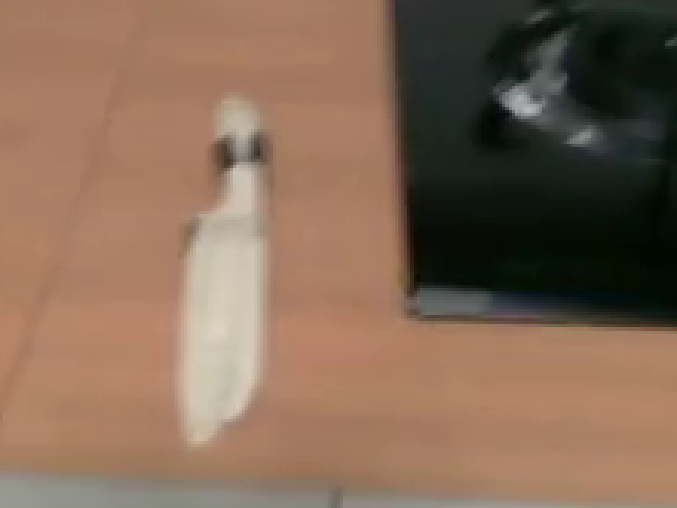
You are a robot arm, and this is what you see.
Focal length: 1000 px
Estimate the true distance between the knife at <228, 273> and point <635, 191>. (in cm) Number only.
24.0
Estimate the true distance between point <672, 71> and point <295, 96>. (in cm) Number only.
23.9
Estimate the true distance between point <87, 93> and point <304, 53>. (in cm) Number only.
14.7
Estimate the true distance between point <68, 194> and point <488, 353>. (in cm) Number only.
24.3
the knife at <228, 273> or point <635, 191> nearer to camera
knife at <228, 273>
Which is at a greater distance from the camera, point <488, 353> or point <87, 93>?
point <87, 93>
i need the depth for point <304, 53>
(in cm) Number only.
66.3
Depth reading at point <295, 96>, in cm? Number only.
62.6
